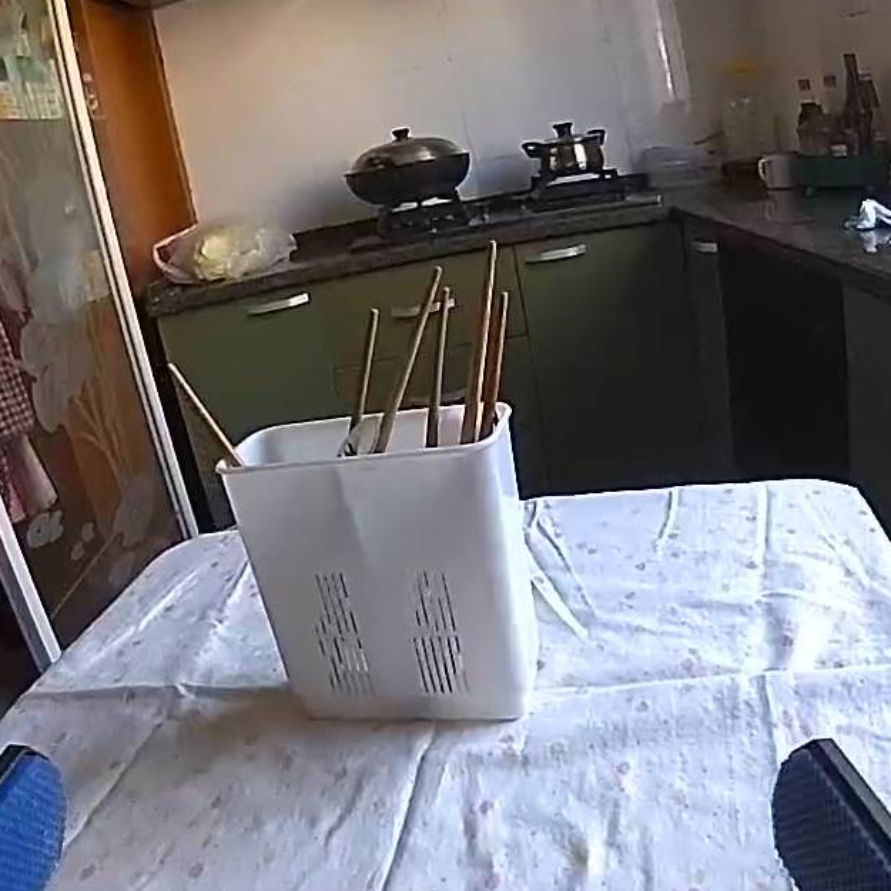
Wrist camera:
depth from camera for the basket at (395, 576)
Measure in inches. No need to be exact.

17

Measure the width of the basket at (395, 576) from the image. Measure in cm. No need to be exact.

14

